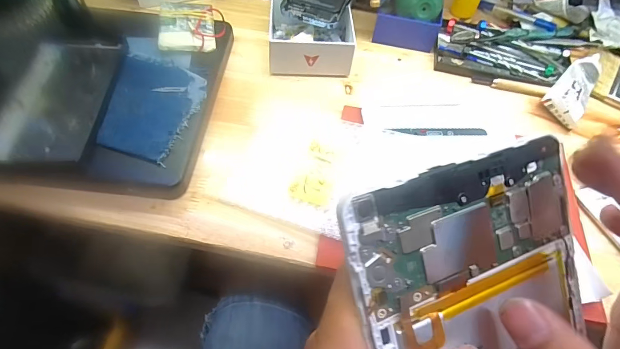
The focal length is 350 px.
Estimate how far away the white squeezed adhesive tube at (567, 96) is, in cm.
42.4
